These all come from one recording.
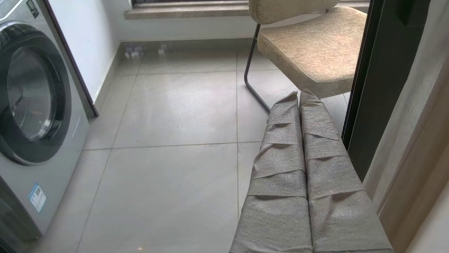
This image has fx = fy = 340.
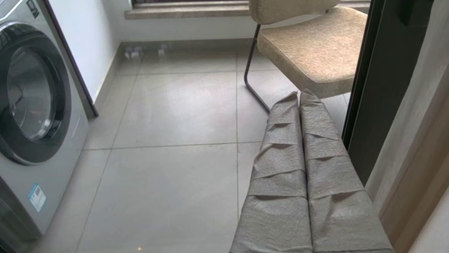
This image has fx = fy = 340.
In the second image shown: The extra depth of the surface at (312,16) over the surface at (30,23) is 1.5 feet.
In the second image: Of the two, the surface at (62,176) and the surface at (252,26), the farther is the surface at (252,26).
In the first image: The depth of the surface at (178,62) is 6.9 feet.
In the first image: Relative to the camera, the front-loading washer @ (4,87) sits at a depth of 3.6 feet.
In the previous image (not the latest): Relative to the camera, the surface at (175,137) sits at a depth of 5.5 feet.
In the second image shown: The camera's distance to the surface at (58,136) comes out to 4.5 feet.
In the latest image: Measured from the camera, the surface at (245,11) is 6.6 feet away.
